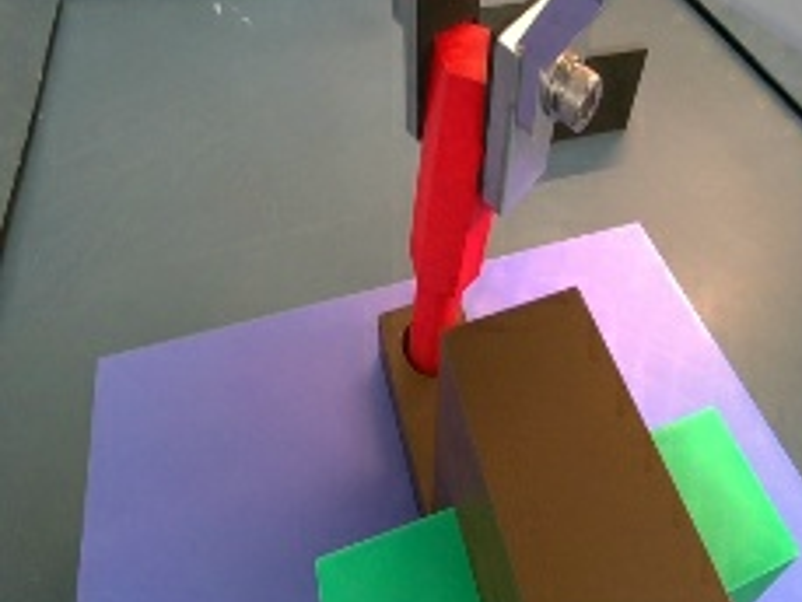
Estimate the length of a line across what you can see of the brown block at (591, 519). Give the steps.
Actual span ~ 3.8 cm
Endpoints: (477, 573), (671, 482)
Apparent span = sqrt((671 - 477)**2 + (573 - 482)**2) = 214 px
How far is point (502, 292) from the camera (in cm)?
22.7
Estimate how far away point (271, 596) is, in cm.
15.6
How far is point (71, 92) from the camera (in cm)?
37.4
